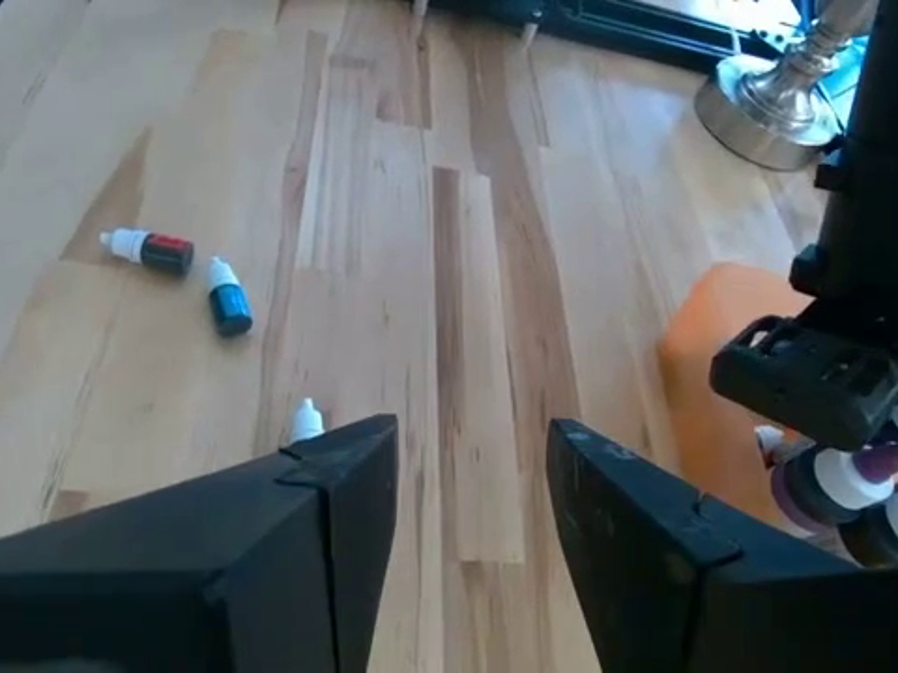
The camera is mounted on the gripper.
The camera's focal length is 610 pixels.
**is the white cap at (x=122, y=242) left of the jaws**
Yes

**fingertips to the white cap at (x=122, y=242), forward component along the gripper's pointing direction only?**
About 23.2 cm.

